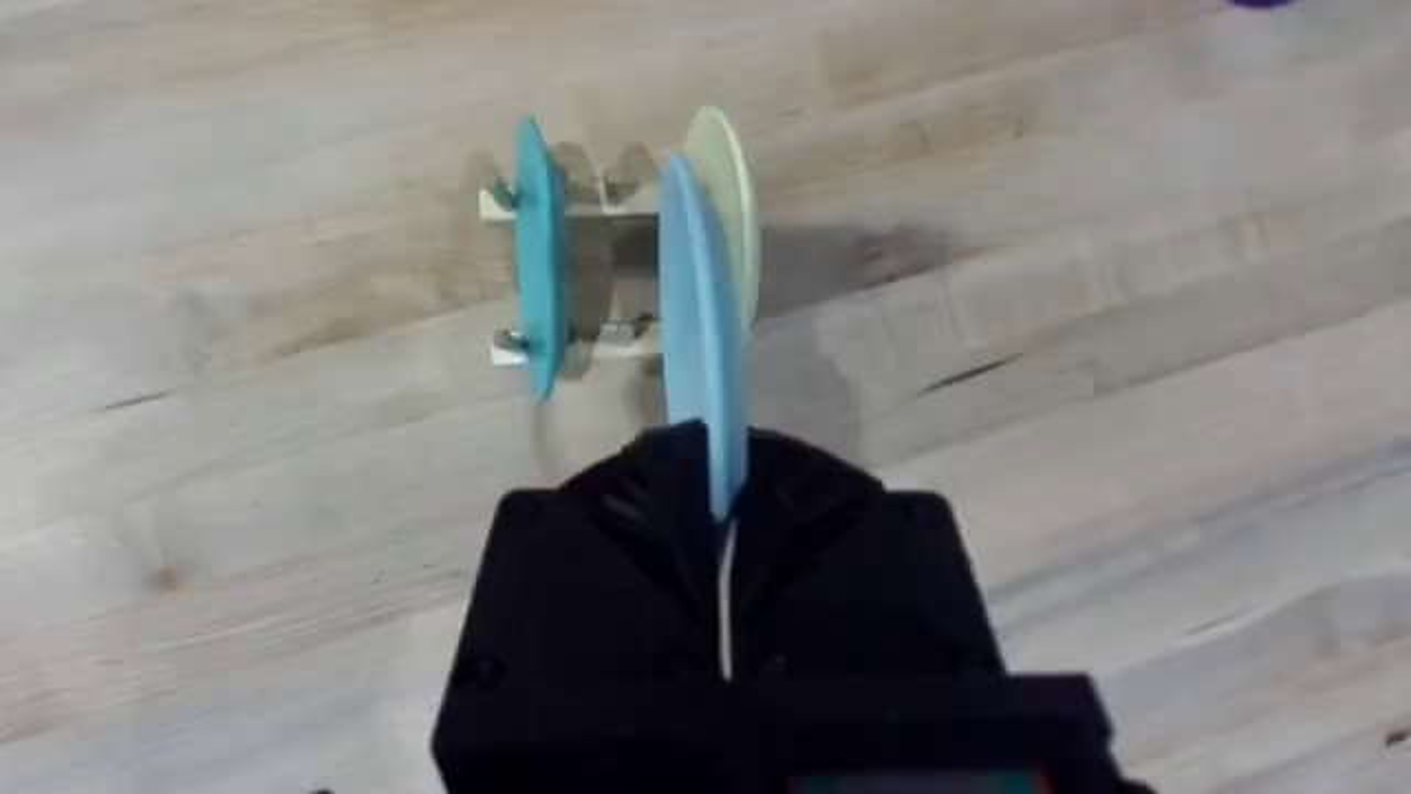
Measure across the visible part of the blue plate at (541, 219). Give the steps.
Physical size ≈ 10.3 cm
Edges: (536, 124), (546, 397)
Size in pixels = sqrt((546 - 536)^2 + (397 - 124)^2) = 273 px
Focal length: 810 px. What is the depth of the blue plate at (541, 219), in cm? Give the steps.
Distance from the camera = focal length * physical size / size in pixels = 810 * 10.3 / 273 = 30.6 cm
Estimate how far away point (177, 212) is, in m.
0.38
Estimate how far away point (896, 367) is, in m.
0.42
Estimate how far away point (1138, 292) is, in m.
0.44
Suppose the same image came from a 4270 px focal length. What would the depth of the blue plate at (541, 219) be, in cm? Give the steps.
Distance from the camera = focal length * physical size / size in pixels = 4270 * 10.3 / 273 = 161.1 cm
